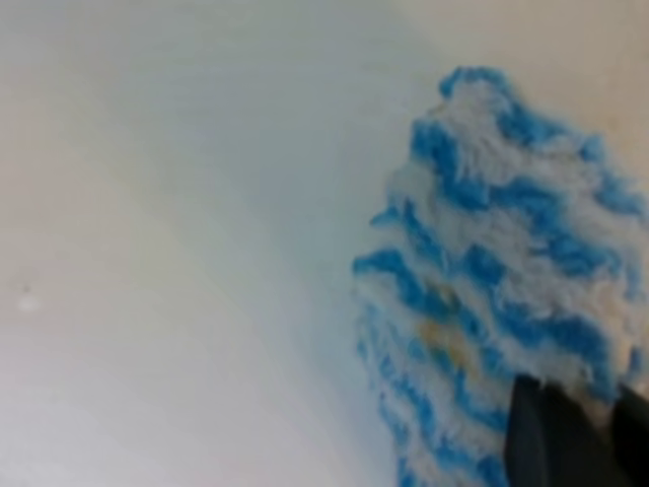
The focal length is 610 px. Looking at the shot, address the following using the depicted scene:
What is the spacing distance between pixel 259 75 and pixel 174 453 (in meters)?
0.141

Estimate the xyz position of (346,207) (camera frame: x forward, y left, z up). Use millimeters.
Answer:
(211, -11, 19)

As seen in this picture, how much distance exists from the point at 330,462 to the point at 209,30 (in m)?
0.158

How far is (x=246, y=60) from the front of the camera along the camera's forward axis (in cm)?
21.6

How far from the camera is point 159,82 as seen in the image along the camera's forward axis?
223mm

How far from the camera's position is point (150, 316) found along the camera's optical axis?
0.230m

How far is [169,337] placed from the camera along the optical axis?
229 mm

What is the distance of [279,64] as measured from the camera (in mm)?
214

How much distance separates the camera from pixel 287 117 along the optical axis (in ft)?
0.703

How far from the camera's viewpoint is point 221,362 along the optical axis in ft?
0.738

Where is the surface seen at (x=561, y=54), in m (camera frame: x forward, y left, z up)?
(0.202, -0.080, 0.067)

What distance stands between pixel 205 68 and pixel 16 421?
0.157m

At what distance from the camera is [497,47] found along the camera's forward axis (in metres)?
0.204

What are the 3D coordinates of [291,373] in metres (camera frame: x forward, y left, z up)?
(0.219, 0.008, -0.040)

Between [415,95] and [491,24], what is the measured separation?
0.033 metres

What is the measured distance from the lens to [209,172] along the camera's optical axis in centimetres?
22.1

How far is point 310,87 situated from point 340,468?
13.3 cm

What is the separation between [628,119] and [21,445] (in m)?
0.252
